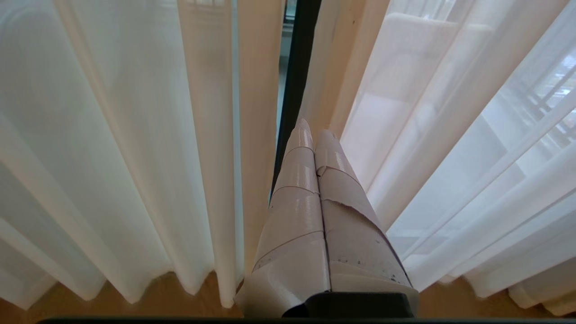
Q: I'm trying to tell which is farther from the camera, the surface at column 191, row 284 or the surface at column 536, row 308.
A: the surface at column 536, row 308
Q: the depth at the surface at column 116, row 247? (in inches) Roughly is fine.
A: 37 in
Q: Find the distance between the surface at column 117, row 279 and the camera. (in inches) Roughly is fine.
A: 40 in
